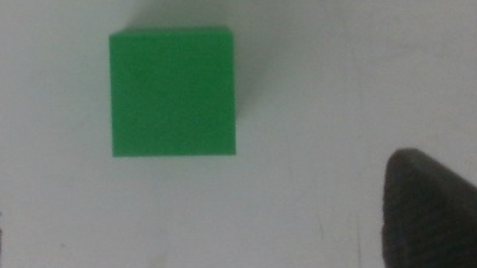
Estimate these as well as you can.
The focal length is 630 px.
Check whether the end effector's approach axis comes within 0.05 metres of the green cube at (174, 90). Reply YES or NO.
YES.
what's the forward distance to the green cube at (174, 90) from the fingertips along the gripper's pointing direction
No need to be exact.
0.12 metres.
